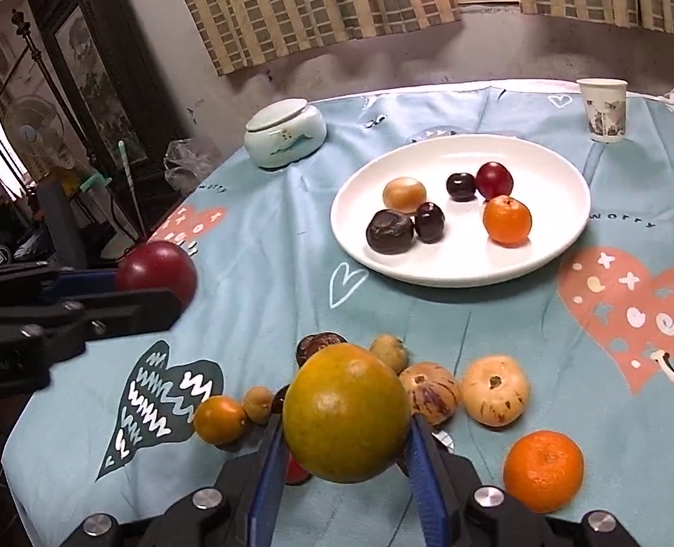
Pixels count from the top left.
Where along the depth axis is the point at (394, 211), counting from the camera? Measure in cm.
~36.0 centimetres
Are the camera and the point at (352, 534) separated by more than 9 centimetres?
yes
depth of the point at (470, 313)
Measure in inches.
~11.0 inches
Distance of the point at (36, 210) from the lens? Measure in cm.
~261.3 centimetres
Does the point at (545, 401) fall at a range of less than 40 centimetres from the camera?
yes
